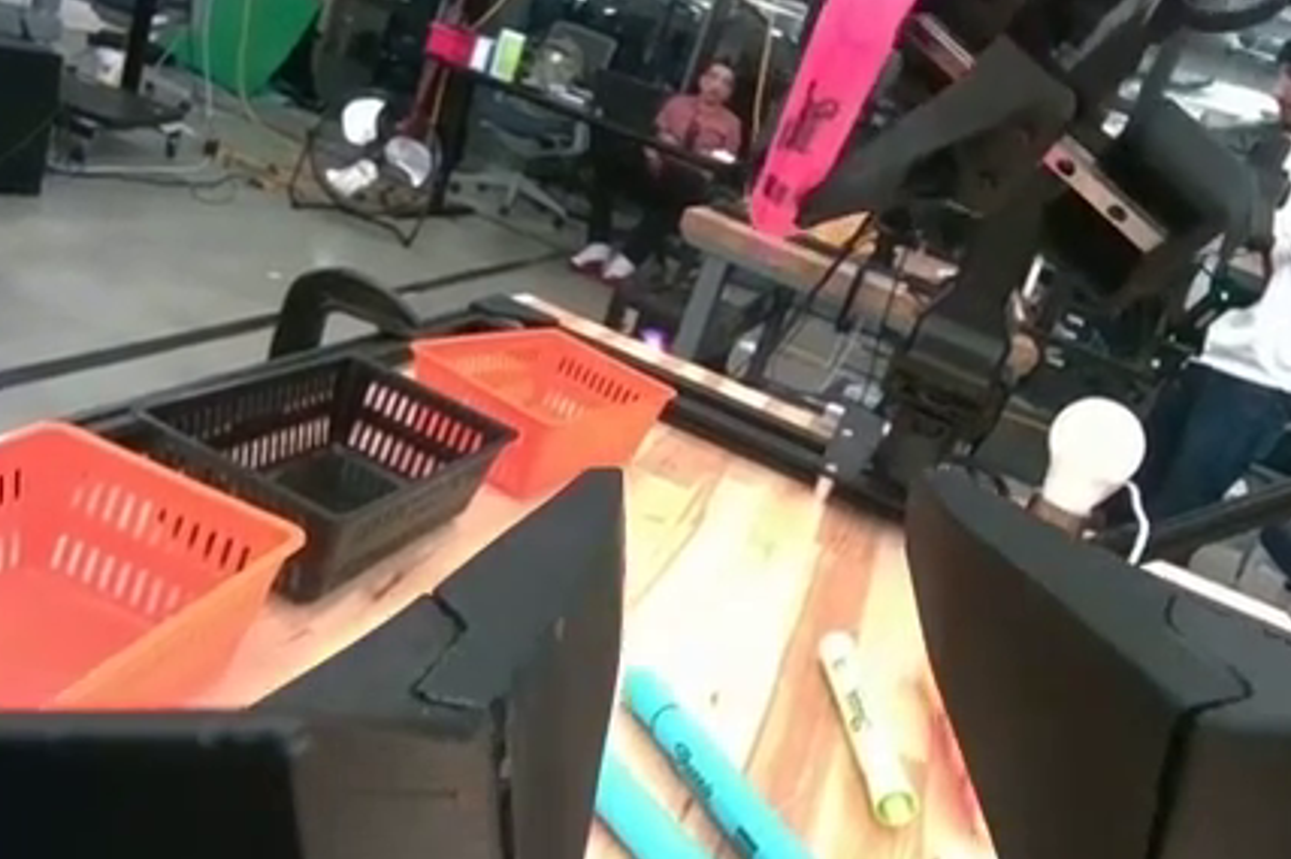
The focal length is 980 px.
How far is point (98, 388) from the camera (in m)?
2.303
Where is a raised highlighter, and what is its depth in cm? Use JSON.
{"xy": [838, 52], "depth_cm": 20.9}
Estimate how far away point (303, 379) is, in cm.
51.3
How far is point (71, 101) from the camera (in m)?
3.803
